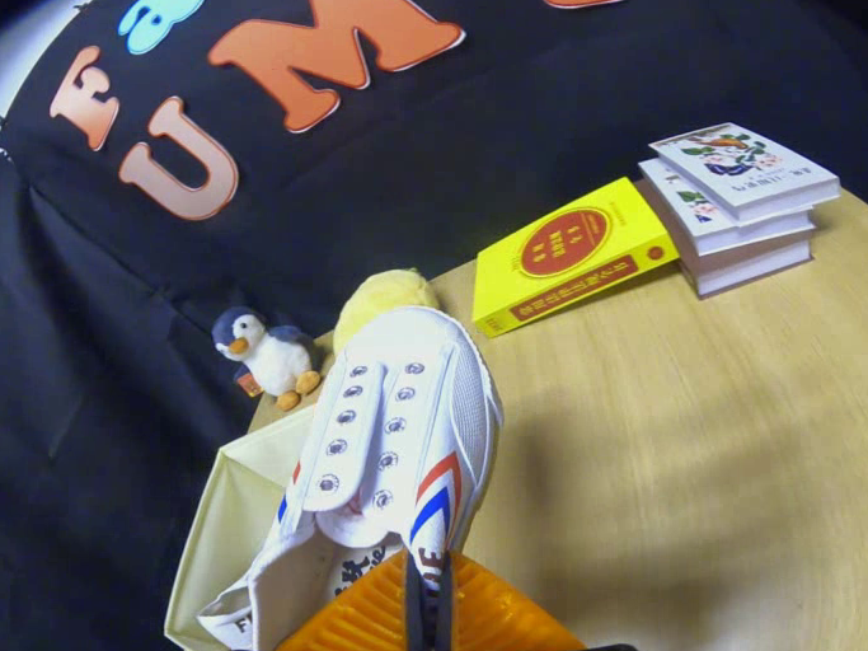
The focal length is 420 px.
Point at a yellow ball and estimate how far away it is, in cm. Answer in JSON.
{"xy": [394, 290], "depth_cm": 53.5}
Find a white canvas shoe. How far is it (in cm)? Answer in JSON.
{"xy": [389, 481], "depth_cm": 14.6}
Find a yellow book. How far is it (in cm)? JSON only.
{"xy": [597, 242], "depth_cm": 42.4}
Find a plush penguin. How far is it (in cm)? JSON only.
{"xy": [270, 350], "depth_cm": 68.1}
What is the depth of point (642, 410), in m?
0.34
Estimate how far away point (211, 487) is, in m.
0.39
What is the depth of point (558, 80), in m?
0.44
